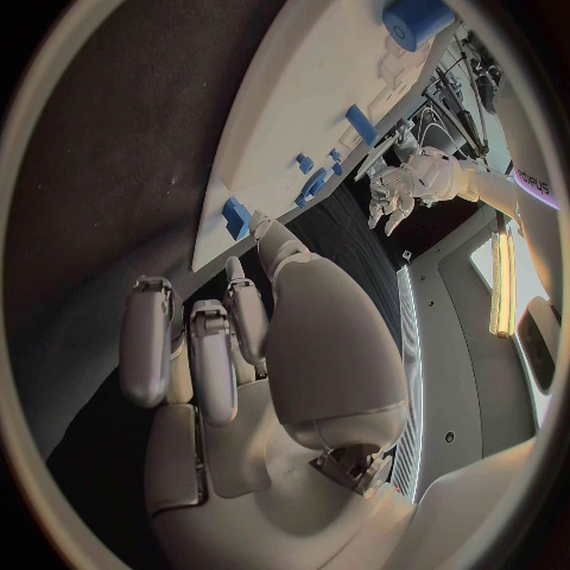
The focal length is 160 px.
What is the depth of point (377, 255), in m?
2.00
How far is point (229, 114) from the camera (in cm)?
6.8
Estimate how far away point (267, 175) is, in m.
0.12
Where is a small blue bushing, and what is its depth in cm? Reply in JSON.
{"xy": [236, 214], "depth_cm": 12.3}
